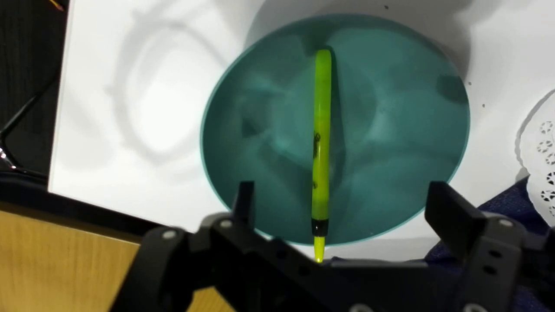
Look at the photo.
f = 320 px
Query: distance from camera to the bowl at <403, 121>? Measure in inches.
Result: 10
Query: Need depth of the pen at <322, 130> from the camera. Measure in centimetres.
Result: 23
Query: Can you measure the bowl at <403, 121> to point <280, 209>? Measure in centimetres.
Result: 12
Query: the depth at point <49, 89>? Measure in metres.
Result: 1.00
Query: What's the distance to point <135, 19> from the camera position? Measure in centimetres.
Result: 21
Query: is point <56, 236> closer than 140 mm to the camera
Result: No.
